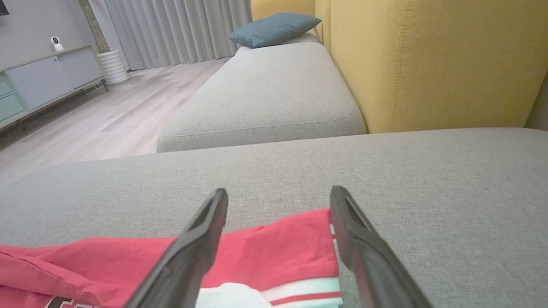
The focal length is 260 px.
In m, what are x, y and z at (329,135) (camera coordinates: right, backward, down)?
(0.135, -0.622, -0.044)

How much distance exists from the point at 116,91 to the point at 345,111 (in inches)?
116.42

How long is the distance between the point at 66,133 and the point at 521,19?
95.86 inches

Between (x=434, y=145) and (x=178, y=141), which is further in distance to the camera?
(x=178, y=141)

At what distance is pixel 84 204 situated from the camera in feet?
1.202

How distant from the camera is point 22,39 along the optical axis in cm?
234.2

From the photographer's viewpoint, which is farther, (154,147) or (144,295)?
(154,147)

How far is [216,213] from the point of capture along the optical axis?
0.093m

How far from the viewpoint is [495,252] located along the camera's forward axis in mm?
212

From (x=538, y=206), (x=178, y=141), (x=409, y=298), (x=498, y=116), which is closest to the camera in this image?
(x=409, y=298)

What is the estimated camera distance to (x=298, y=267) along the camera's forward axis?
0.179 metres

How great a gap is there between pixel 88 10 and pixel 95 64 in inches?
27.83

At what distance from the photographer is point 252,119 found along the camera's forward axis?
0.652 m

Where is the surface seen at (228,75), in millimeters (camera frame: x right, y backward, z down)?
(-178, -1018, -304)

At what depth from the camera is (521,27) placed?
42.8cm

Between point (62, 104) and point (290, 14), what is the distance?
8.486ft

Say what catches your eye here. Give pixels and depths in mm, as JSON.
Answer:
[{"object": "garment", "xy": [264, 252], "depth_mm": 196}]

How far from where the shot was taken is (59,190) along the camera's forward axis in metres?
0.428
